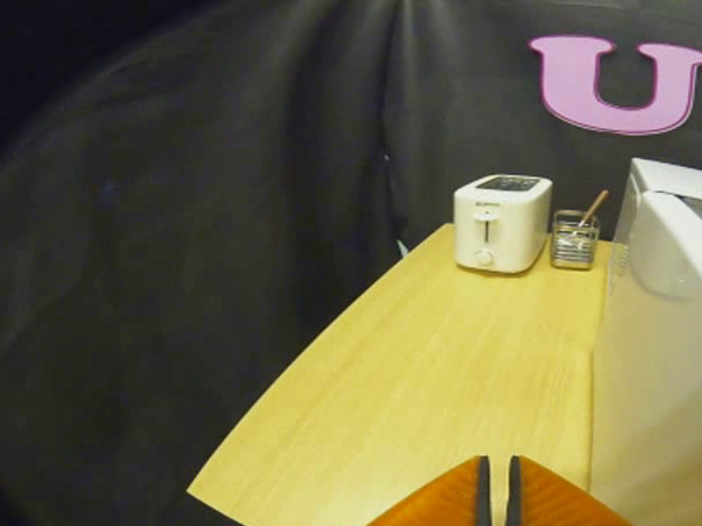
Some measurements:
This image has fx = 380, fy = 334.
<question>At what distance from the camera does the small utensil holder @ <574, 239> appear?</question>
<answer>approx. 51.8 centimetres</answer>
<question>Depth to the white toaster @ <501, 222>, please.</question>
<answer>approx. 48.5 centimetres</answer>
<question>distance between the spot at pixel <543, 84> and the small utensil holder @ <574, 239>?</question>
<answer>approx. 35.7 centimetres</answer>
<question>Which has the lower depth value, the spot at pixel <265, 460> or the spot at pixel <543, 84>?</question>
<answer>the spot at pixel <265, 460></answer>
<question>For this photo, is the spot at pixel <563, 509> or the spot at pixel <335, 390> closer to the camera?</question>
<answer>the spot at pixel <563, 509></answer>
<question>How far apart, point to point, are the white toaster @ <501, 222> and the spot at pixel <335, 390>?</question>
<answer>approx. 33.3 centimetres</answer>
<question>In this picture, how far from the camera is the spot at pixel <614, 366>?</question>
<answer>approx. 23.3 centimetres</answer>
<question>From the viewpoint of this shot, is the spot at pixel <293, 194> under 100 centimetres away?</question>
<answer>yes</answer>
